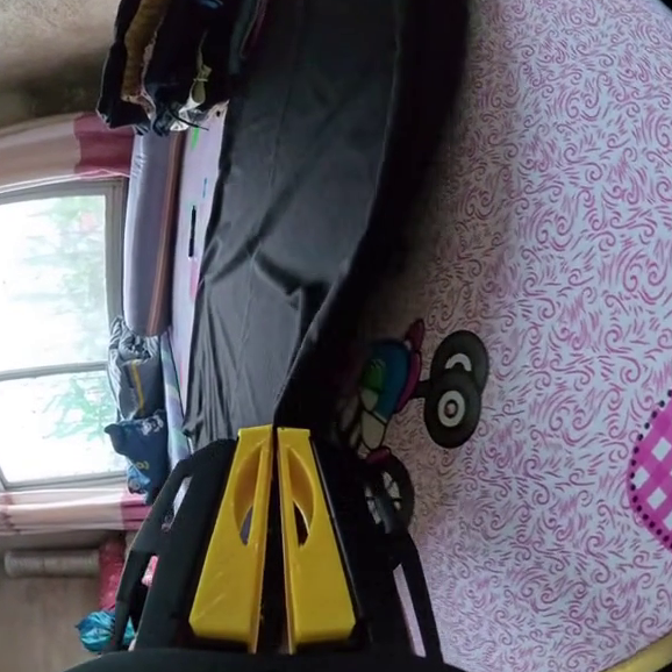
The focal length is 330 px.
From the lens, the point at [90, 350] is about 1852 millimeters away.
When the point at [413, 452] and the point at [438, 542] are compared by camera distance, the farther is the point at [413, 452].
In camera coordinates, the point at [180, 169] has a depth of 1170 millimeters.
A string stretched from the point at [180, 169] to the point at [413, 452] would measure 1404 millimeters.
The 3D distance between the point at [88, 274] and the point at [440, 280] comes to 2279 millimeters.
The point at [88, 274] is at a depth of 1736 millimeters.
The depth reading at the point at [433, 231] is 163 millimeters.
